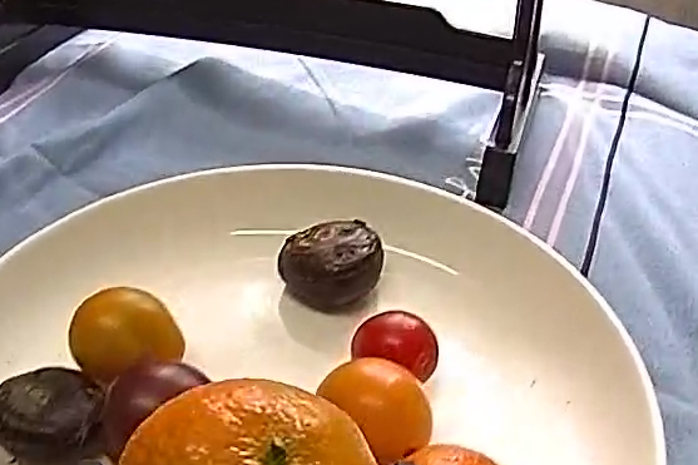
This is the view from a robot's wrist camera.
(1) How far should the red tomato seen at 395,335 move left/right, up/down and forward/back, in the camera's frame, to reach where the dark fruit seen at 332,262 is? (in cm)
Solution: Left 1.8 cm; up 2.6 cm; forward 3.4 cm
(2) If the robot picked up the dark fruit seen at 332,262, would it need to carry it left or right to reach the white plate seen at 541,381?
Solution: Right
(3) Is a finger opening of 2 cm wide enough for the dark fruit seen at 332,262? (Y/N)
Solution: N
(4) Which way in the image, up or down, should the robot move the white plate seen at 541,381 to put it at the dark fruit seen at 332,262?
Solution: Up
